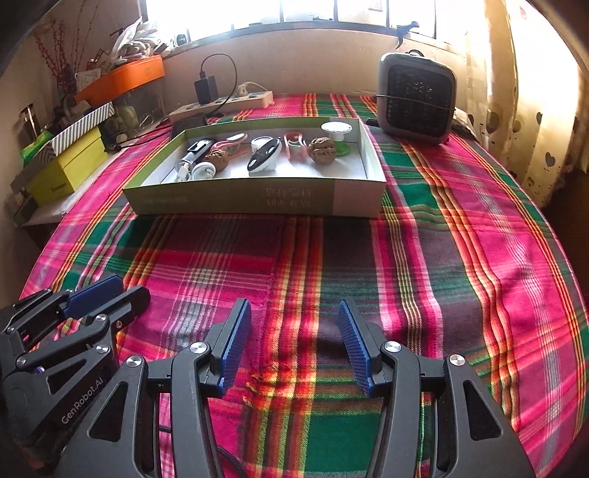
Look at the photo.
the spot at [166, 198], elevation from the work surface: 2.1 centimetres.
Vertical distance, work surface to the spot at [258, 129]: 2.2 centimetres.
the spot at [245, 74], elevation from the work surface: 6.8 centimetres.
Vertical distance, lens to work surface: 12.2 centimetres.
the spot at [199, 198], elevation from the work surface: 1.9 centimetres.
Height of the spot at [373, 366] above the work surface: 4.1 centimetres.
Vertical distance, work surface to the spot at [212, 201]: 1.6 centimetres.
